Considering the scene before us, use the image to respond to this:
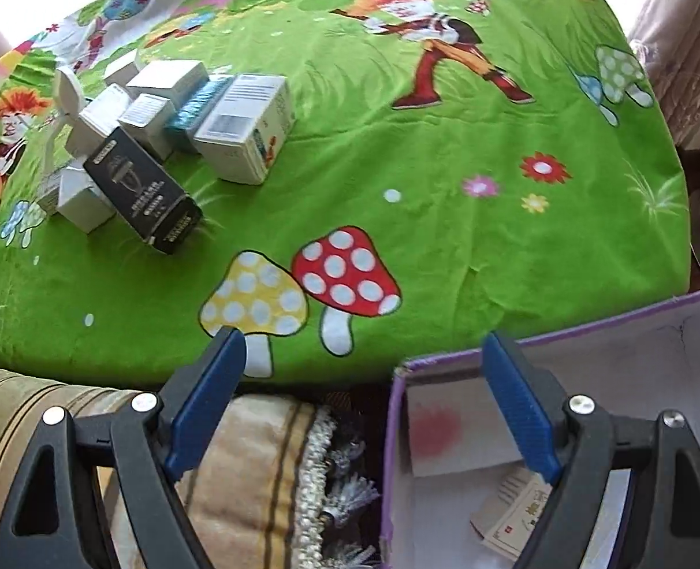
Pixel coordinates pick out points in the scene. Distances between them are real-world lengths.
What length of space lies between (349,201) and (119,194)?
0.473ft

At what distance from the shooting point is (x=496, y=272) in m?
0.181

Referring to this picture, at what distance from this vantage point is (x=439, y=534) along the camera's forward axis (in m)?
0.192

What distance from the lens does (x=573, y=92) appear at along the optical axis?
0.209 meters

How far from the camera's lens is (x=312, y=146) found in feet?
0.758

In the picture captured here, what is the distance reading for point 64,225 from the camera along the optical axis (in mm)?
240

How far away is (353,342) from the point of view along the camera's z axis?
0.587 ft

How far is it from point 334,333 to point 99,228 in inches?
8.29

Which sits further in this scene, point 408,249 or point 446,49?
point 446,49

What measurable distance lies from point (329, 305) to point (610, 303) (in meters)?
0.161

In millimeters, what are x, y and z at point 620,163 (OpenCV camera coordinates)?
(192, -78, 187)

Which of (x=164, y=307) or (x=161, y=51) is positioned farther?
(x=161, y=51)

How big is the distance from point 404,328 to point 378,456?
3.20 inches

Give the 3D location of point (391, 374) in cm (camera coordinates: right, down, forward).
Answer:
(2.1, 4.7, 17.9)

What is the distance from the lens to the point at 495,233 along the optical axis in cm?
19.0

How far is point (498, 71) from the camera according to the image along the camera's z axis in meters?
0.244

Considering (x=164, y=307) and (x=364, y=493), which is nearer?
(x=364, y=493)

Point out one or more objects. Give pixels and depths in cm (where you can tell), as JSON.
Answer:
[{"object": "beige carton", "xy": [516, 510]}, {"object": "fringed cloth", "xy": [337, 482], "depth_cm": 17.1}]
